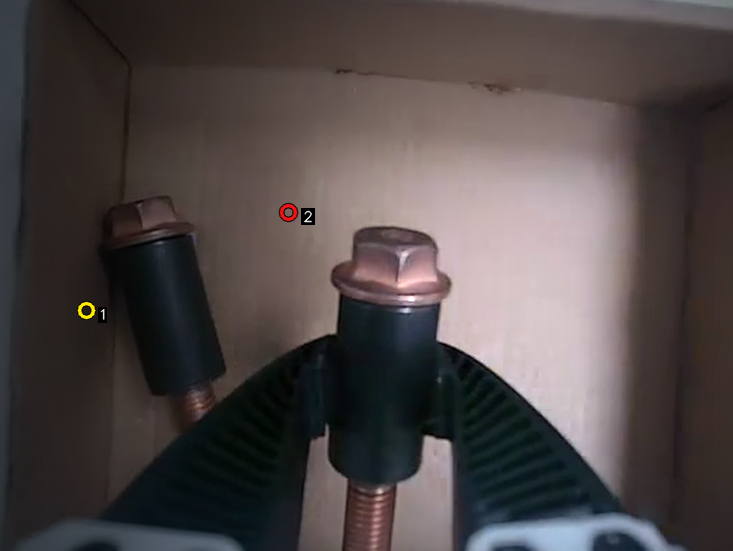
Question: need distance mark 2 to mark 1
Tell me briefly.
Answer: Somewhere around 5.1 cm.

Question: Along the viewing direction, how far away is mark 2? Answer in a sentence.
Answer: Its depth is about 16.0 cm.

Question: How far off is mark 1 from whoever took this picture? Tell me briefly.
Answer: Close to 14.2 cm.

